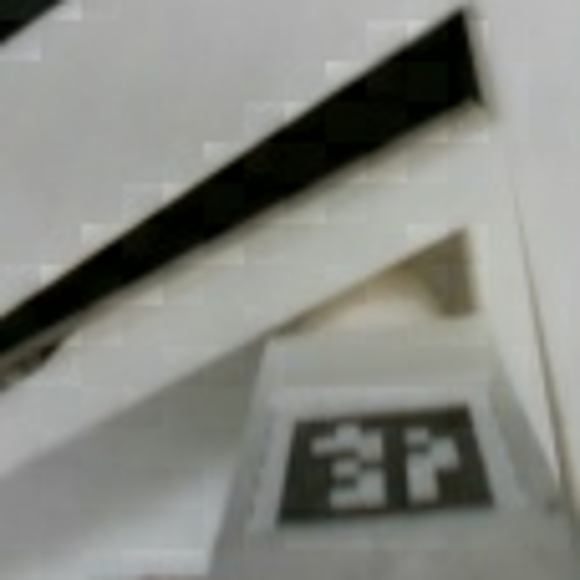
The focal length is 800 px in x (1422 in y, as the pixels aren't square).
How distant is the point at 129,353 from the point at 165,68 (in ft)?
0.076

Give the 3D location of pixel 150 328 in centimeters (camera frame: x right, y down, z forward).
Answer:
(-2.0, 0.3, 11.5)

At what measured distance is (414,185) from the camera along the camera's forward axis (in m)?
0.109

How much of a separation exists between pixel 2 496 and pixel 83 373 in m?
0.043

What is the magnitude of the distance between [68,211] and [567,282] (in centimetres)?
7.1

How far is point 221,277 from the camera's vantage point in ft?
0.372

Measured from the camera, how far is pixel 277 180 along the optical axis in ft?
0.458

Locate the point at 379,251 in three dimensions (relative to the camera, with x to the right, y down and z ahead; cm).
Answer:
(1.2, -0.3, 10.8)

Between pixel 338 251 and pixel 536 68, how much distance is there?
0.031 meters

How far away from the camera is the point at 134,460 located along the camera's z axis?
0.147 m

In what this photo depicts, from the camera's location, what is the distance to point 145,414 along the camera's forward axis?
147 mm

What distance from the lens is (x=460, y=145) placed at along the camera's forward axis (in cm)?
10.9

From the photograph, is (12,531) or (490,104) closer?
(490,104)

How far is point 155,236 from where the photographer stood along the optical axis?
14.1 centimetres

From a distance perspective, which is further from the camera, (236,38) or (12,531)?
(12,531)

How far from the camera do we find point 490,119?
0.111 metres

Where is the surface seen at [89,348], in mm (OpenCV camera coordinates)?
(-29, 5, 117)

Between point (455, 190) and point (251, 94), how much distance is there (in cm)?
2.9

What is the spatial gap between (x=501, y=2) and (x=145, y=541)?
83mm

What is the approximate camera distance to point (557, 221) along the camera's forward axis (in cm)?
10.9

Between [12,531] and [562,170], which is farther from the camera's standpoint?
[12,531]
